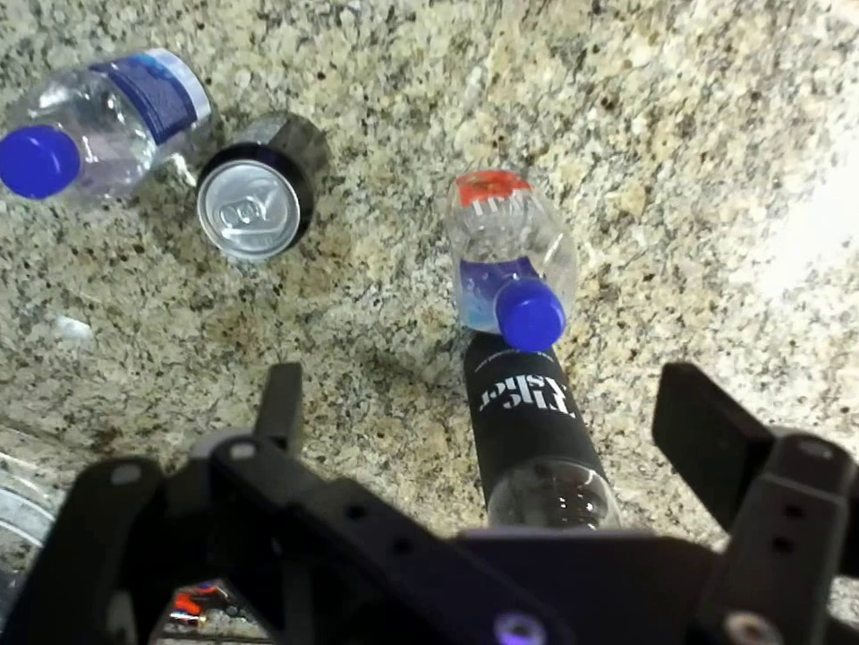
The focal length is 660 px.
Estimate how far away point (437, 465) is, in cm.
56.8
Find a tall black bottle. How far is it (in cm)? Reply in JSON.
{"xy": [541, 471], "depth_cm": 36.0}
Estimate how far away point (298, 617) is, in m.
0.099
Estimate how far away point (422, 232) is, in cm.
47.2
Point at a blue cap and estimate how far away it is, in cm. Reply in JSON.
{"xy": [37, 153], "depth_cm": 27.7}
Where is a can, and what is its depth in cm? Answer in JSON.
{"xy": [259, 180], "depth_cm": 33.9}
